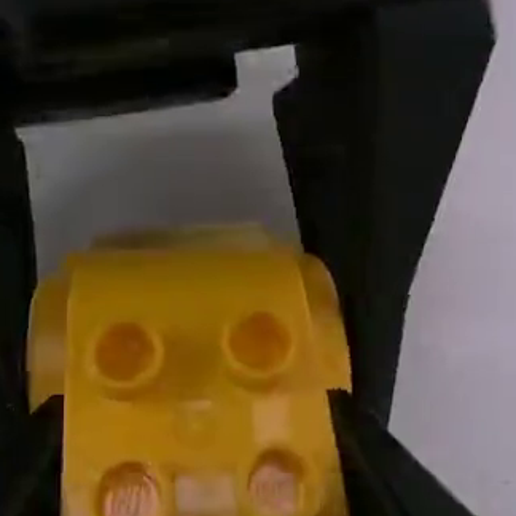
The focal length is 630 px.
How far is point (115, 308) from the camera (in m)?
0.083
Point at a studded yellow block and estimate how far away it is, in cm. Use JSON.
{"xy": [191, 352], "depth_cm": 7.9}
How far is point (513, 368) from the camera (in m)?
0.136
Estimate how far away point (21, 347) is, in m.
0.105
